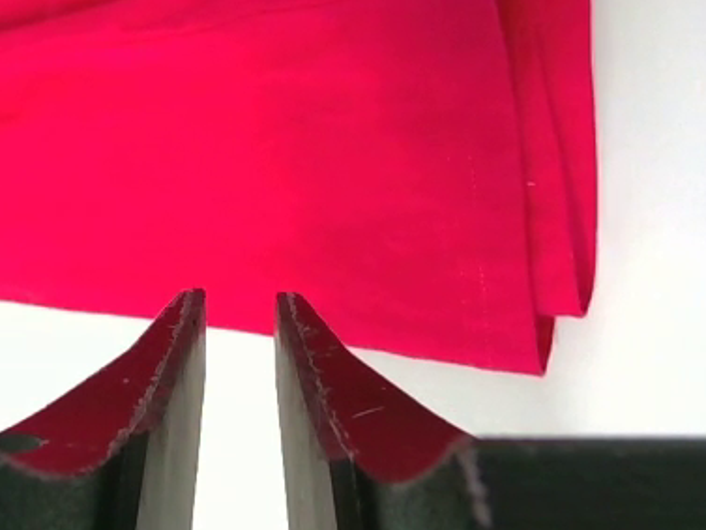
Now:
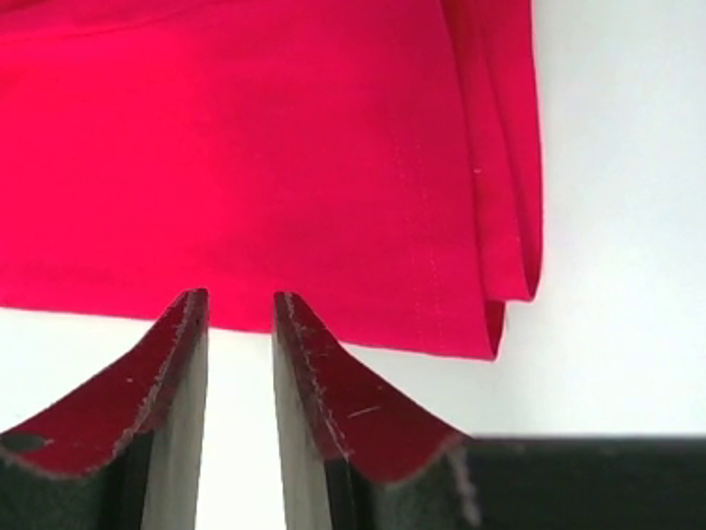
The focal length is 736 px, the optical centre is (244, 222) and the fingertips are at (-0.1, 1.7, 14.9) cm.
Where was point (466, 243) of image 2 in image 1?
[516, 256]
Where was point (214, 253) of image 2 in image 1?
[259, 262]
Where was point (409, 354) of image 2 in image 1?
[455, 367]
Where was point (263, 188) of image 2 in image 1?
[310, 197]
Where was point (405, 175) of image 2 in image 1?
[455, 186]
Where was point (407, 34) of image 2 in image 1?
[461, 44]
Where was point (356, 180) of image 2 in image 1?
[405, 191]
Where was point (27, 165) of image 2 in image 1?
[73, 168]
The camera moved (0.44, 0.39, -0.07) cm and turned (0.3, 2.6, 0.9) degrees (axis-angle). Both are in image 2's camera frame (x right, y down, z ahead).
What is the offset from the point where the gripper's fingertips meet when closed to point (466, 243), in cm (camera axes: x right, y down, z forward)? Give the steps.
Match in image 1: (516, 256)
Lens distortion: small, but the parallax is too slight for a reliable depth
Depth ≈ 22.1 cm
Right of the camera = (x - centre x) * depth / focal length = (466 - 244) * 22.1 / 736 = 6.7 cm
Down from the camera = (y - centre y) * depth / focal length = (243 - 222) * 22.1 / 736 = 0.6 cm
Offset = (right, down, depth) - fingertips = (6.7, 0.6, 22.1) - (-0.1, 1.7, 14.9) = (6.8, -1.1, 7.2) cm
Between the fingers? no
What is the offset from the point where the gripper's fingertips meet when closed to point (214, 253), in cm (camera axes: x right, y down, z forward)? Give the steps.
Match in image 1: (259, 262)
Lens distortion: small, but the parallax is too slight for a reliable depth
Depth ≈ 26.3 cm
Right of the camera = (x - centre x) * depth / focal length = (214 - 244) * 26.3 / 736 = -1.1 cm
Down from the camera = (y - centre y) * depth / focal length = (253 - 222) * 26.3 / 736 = 1.1 cm
Offset = (right, down, depth) - fingertips = (-1.1, 1.1, 26.3) - (-0.1, 1.7, 14.9) = (-1.0, -0.6, 11.4) cm
Between the fingers? no
